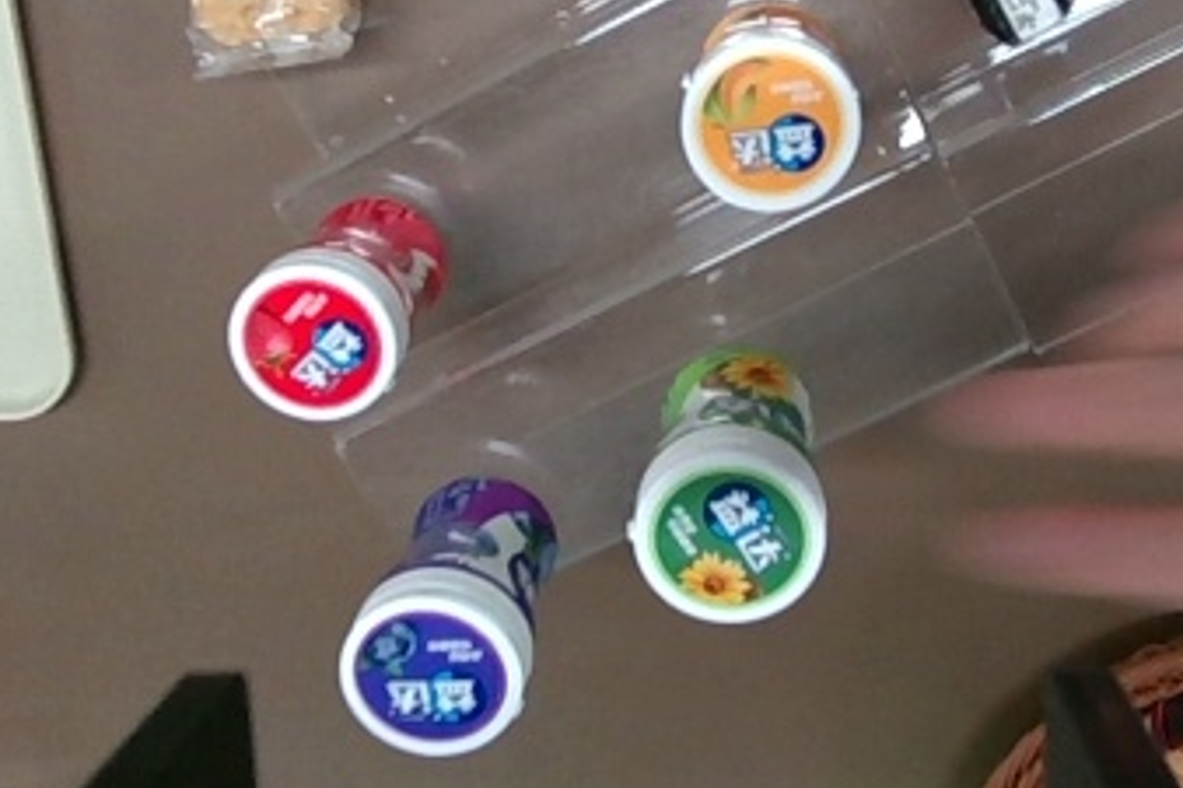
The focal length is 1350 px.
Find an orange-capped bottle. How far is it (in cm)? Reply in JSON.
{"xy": [775, 127], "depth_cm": 41.2}
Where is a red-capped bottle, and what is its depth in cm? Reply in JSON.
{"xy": [320, 327], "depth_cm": 43.3}
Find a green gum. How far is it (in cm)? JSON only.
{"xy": [733, 513], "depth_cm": 37.8}
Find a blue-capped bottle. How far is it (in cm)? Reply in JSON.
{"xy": [442, 653], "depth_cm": 39.3}
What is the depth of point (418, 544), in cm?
43.3
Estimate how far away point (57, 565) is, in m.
0.654
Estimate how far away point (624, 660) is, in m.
0.657
